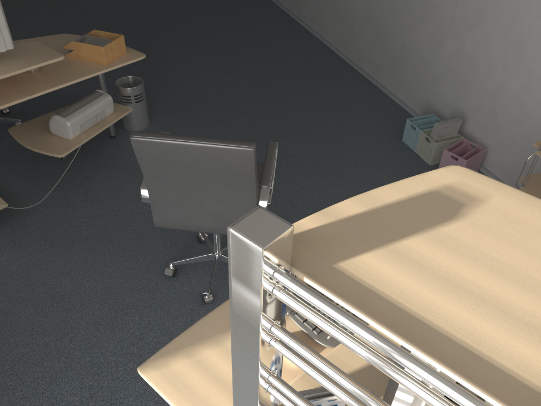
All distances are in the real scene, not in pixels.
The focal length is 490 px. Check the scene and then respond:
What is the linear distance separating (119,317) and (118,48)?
1730 millimetres

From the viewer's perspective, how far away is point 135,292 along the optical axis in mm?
2638

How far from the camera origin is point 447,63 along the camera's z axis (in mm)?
3745

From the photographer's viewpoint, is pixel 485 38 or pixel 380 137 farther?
pixel 380 137

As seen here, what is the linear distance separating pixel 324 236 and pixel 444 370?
0.96ft

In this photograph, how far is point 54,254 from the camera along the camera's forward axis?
2836 millimetres

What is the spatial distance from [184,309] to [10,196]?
1543mm

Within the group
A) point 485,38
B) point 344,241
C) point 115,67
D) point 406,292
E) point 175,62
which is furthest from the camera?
point 175,62

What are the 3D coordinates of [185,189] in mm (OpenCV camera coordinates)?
(-365, -56, 2130)

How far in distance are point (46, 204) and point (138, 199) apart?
1.91 ft

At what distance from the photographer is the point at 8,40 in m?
2.70

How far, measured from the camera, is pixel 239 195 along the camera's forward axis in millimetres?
2113

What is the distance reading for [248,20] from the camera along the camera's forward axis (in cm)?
591

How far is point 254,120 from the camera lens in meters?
4.08

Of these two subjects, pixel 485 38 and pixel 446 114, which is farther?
pixel 446 114

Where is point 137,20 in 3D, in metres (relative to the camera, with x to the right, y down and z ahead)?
(-1.56, -2.15, 5.81)

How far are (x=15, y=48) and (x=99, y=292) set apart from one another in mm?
1515

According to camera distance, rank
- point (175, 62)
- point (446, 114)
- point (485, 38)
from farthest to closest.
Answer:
point (175, 62) > point (446, 114) > point (485, 38)

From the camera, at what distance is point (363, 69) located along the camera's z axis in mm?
4857

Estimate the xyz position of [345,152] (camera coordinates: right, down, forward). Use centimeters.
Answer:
(57, -39, 376)

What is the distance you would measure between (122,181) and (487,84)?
2.61 metres

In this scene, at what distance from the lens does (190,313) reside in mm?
2544

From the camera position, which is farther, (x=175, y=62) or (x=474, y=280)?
(x=175, y=62)
